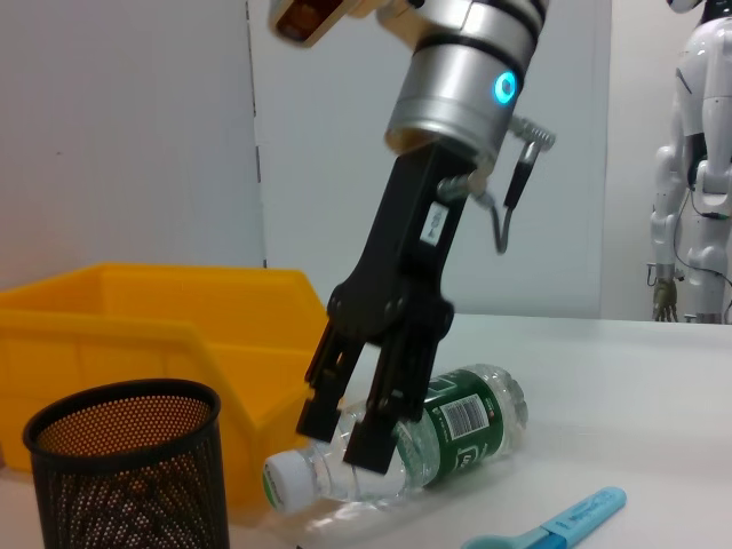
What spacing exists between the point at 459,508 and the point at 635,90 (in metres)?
2.220

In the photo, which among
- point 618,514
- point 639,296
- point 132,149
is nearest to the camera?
point 618,514

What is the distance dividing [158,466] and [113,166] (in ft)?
1.269

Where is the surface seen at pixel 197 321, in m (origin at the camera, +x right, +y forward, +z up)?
(-0.125, 0.543, -0.035)

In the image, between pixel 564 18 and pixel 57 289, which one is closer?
pixel 57 289

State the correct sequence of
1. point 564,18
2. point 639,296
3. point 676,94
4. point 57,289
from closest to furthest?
point 57,289, point 564,18, point 676,94, point 639,296

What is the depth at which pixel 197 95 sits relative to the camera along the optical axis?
0.724 m

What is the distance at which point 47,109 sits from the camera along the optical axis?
52.8 centimetres

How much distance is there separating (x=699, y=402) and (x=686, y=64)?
160.3cm

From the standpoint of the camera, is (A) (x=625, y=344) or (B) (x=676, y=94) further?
(B) (x=676, y=94)

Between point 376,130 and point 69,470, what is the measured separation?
1.973ft

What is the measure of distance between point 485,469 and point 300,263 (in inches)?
18.38

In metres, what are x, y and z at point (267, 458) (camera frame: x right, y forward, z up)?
(-0.054, 0.412, -0.107)

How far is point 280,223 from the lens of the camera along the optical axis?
86.6cm

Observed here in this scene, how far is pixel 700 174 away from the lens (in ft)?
5.672

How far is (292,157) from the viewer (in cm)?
84.2

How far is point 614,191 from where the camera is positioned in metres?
2.402

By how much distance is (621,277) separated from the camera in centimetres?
243.8

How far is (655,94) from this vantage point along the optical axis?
229.9 cm

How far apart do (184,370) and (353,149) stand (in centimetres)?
47.2

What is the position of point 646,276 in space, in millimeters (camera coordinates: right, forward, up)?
(985, 2397, 4)

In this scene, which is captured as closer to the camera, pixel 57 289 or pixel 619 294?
pixel 57 289

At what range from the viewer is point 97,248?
23.12 inches
